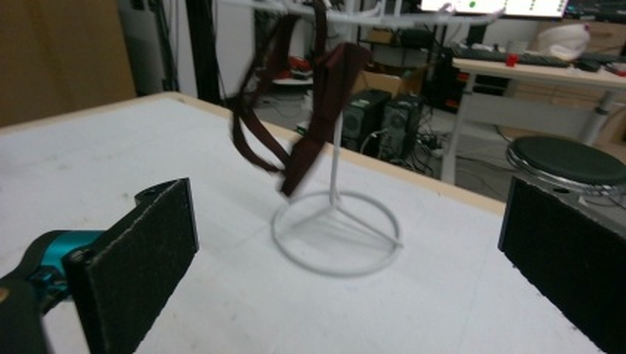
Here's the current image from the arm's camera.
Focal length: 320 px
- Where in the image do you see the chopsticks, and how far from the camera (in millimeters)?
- no chopsticks visible
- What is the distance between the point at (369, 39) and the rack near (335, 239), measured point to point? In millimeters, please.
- approximately 2763 millimetres
